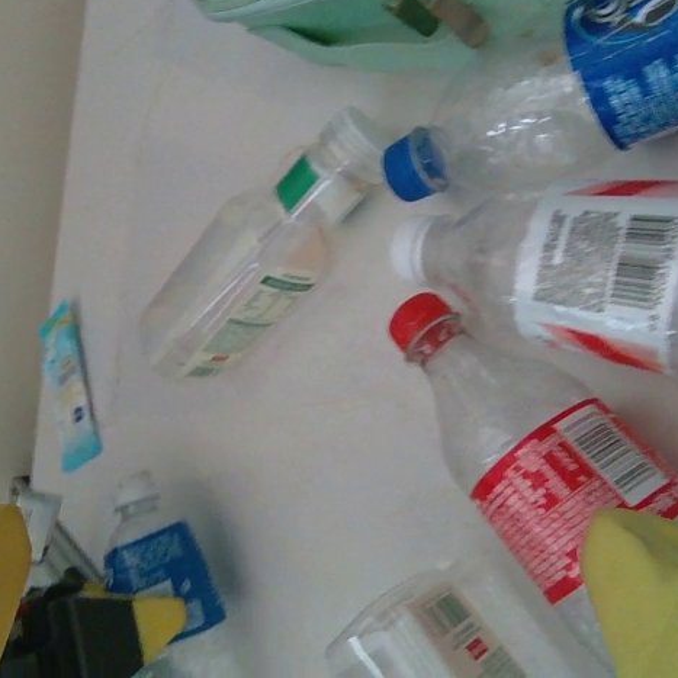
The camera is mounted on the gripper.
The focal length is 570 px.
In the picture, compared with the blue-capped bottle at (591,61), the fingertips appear lower.
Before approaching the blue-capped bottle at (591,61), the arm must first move 95 millimeters to the right and 67 millimeters up.
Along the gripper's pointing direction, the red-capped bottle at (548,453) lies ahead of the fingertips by 85 millimeters.
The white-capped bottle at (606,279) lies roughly 135 millimeters from the fingertips.
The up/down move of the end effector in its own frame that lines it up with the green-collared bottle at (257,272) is 42 millimeters down.
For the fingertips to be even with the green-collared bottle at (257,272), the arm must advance 230 millimeters.
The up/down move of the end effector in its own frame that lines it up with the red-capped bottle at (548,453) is 52 millimeters down.
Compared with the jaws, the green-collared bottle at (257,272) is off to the left.
